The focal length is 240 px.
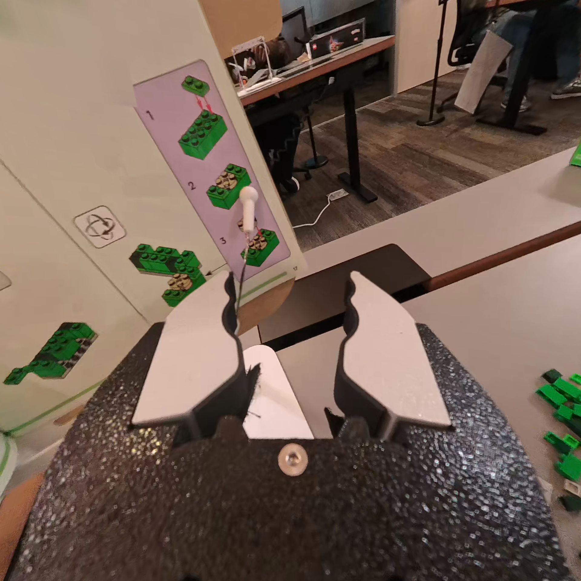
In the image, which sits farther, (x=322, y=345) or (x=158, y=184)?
(x=322, y=345)

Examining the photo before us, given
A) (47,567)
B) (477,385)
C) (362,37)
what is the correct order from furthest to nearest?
1. (362,37)
2. (477,385)
3. (47,567)

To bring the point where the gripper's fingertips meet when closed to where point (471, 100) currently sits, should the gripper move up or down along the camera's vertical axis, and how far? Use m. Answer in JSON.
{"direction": "up", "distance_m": 1.567}

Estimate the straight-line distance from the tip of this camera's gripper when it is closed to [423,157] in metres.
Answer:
2.422

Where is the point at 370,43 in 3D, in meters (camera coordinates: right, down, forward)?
(0.378, -1.160, 1.146)

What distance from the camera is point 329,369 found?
0.291 metres

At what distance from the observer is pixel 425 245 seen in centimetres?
38.3

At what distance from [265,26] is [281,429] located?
4.834 ft

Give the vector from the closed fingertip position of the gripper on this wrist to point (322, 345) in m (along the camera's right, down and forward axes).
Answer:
(0.041, 0.080, 0.171)

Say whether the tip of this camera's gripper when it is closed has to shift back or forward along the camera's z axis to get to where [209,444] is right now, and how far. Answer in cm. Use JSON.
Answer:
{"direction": "back", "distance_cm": 9.2}

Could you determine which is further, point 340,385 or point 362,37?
point 362,37

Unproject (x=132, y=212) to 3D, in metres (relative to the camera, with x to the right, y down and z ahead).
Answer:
(-0.078, -0.038, 0.120)

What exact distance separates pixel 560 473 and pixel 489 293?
182 millimetres

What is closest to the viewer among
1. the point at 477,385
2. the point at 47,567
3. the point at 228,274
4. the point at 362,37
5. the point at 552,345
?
the point at 47,567

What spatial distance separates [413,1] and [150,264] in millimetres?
4347

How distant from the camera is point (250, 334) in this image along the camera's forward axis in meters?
0.358

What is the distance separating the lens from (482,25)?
195.7cm

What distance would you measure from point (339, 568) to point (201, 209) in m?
0.140

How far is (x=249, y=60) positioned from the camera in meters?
1.381

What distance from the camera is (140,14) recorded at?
9.9 centimetres

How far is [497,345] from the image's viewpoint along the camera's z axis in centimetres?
26.1

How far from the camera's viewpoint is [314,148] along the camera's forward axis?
2.402m

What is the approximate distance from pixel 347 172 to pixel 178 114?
236.8 centimetres

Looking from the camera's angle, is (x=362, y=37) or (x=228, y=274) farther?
(x=362, y=37)

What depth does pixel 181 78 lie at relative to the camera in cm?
11.1

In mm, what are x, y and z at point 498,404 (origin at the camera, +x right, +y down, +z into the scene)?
(193, 106, 226)

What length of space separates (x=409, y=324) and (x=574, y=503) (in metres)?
0.223
